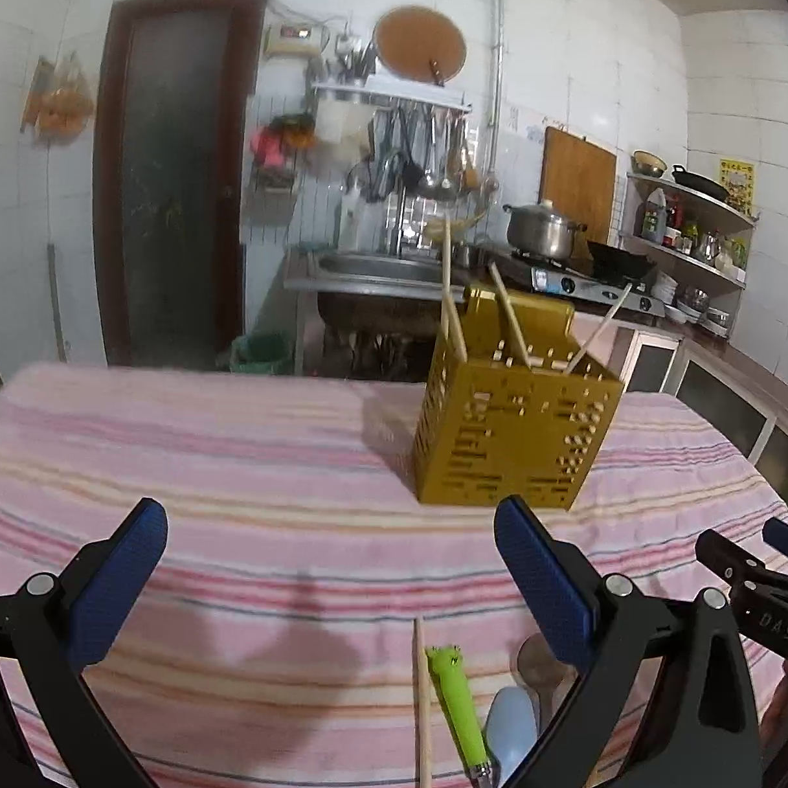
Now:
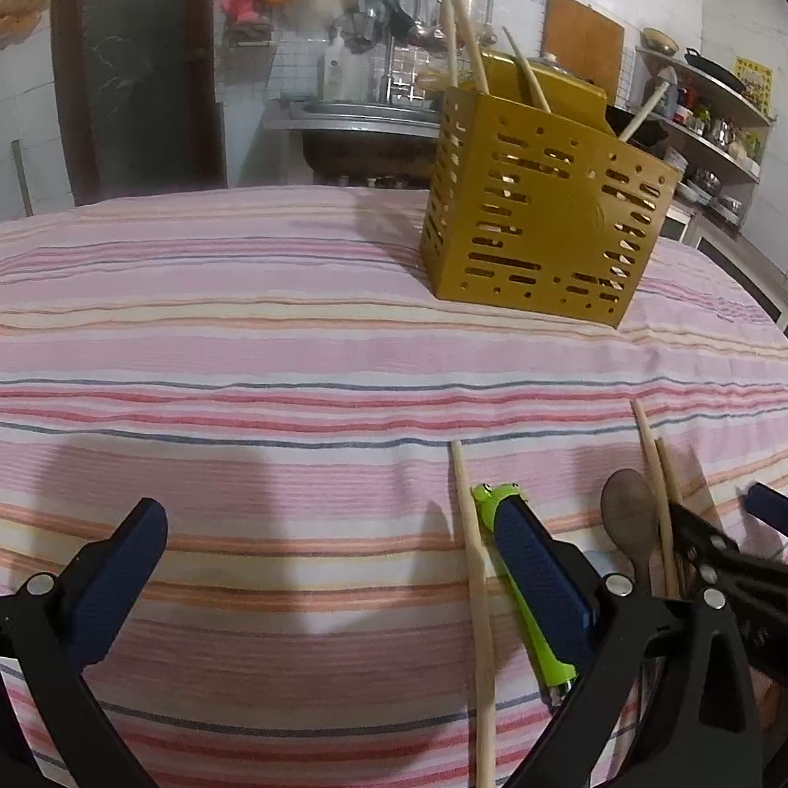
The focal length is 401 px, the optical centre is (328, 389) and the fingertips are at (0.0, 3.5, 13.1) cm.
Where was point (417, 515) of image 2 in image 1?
[389, 664]
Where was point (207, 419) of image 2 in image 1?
[252, 598]
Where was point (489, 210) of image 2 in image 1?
[461, 442]
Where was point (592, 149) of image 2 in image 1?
[546, 387]
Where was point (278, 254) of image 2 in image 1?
[299, 462]
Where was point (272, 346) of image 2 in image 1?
[298, 544]
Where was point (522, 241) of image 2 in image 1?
[486, 461]
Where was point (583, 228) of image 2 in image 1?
[536, 447]
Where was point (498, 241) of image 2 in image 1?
[468, 463]
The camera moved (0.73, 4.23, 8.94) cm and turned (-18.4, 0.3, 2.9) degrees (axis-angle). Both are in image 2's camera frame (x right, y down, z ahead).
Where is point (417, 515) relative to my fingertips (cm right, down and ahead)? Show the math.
Match in image 1: (389, 664)
Lens distortion: too large to triangulate
Depth by eye ≈ 13.8 cm
Right of the camera ≈ 3.2 cm
Down from the camera ≈ 4.6 cm
From the fingertips = (right, down, depth) − fingertips = (3.2, 4.6, 13.8) − (0.0, 3.5, 13.1) = (3.2, 1.1, 0.7) cm
Is that point where the fingertips would close? maybe
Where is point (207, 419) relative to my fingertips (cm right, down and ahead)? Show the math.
Match in image 1: (252, 598)
Lens distortion: significant, but it mostly cancels in the depth
Corrected for the turn = (252, 598) rotated by (18.4, -0.3, -2.9) degrees = (264, 457)
Shift in x = 264 − 207 = 57 px
Pixels from centre = 264 − 328 = -64 px
Depth = (focal length × move right − pixels from centre × move ahead) / shift = (401 × 0.73 − (-64) × 8.94) / 57 = (292.73 − (-572.16)) / 57 = 864.89 / 57 = 15.2 cm
Right of the camera = (x − centre x) × depth / focal length = (207 − 328) × 15.2 / 401 = -4.6 cm
Down from the camera = (y − centre y) × depth / focal length = (419 − 389) × 15.2 / 401 = 1.1 cm
From the fingertips = (right, down, depth) − fingertips = (-4.6, 1.1, 15.2) − (0.0, 3.5, 13.1) = (-4.6, -2.4, 2.1) cm
Is that point where the fingertips would close? no
